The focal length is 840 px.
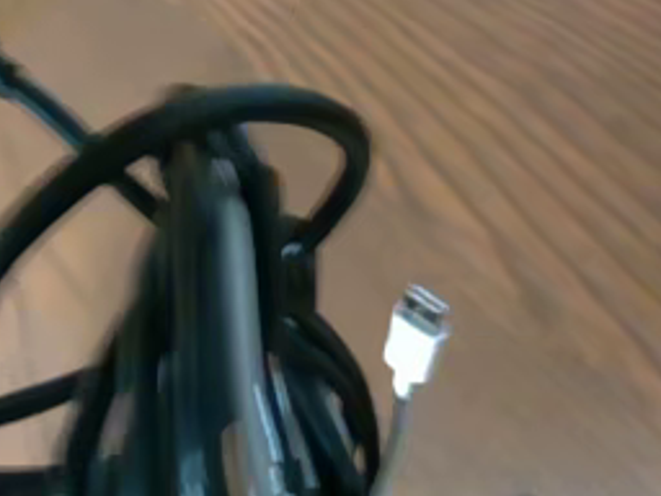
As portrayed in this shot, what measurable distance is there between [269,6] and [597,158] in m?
0.269

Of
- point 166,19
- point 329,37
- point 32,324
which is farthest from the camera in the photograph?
point 166,19

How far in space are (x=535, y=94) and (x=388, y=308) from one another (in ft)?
0.365

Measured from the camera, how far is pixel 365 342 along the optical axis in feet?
1.233

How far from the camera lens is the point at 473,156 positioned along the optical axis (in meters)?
0.378

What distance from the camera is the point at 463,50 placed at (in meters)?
0.409

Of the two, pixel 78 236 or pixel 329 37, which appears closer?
pixel 329 37

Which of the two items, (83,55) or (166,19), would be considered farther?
(83,55)

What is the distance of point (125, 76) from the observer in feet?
2.069

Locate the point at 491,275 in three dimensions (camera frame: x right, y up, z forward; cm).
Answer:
(6.5, -1.2, 34.6)

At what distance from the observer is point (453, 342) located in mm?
345

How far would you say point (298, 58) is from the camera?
19.46 inches

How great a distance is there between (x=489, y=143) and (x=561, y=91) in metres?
0.036

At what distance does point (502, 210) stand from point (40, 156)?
44.4 cm

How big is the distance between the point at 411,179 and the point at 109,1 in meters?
0.412

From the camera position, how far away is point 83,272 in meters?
0.557

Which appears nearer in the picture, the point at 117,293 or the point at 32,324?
the point at 117,293

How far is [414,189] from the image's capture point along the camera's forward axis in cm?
39.3

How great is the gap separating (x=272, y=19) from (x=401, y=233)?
20.5 cm

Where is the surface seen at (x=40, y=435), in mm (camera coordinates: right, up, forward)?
(-186, -119, 518)

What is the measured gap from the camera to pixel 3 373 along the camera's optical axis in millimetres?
578

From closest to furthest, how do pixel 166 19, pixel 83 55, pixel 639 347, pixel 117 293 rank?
pixel 639 347 < pixel 117 293 < pixel 166 19 < pixel 83 55

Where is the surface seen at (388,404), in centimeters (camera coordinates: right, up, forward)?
(2.4, -6.6, 35.3)
